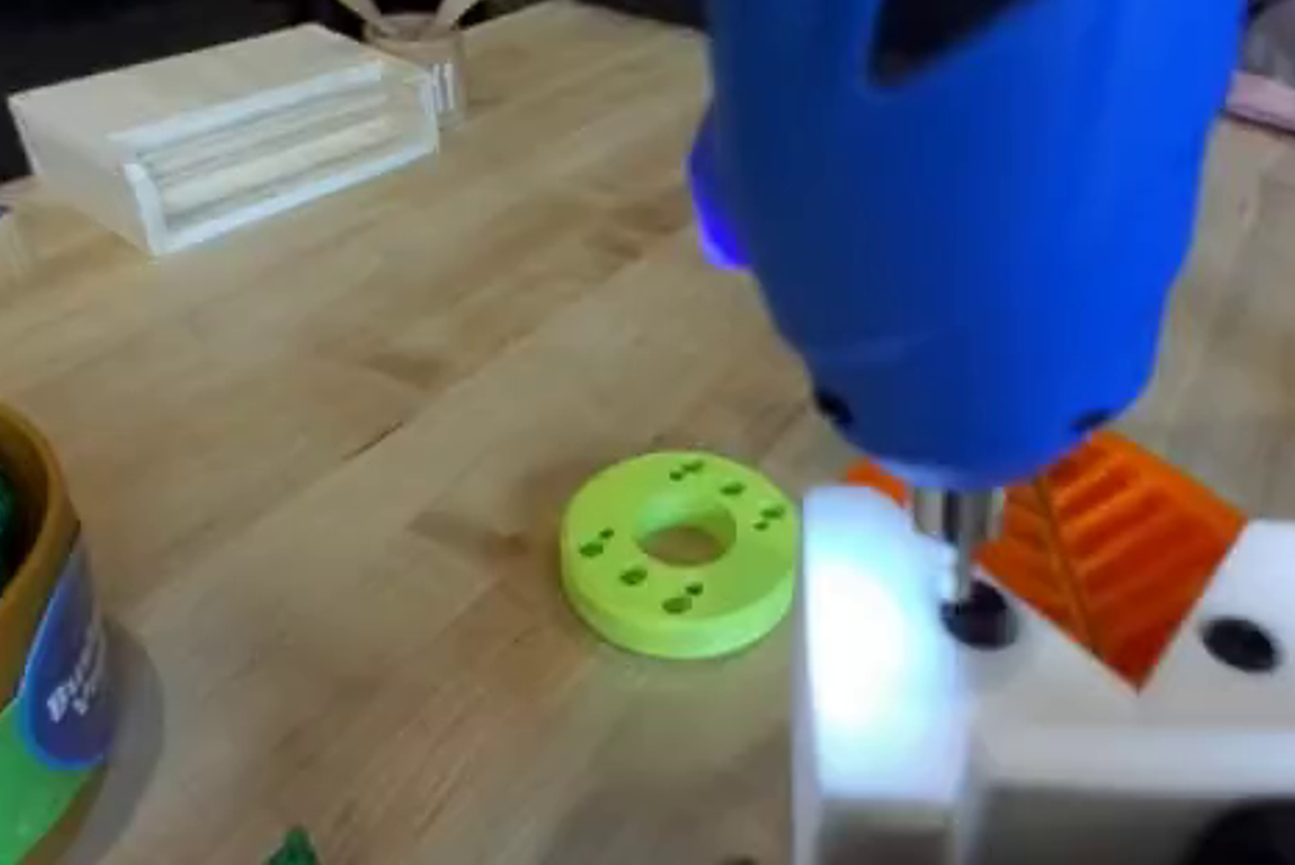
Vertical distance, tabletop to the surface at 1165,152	0.260 m.
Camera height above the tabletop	0.291 m.
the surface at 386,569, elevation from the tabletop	0.000 m.
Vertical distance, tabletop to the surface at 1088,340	0.242 m.
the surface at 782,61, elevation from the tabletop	0.264 m.
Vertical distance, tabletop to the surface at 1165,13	0.271 m.
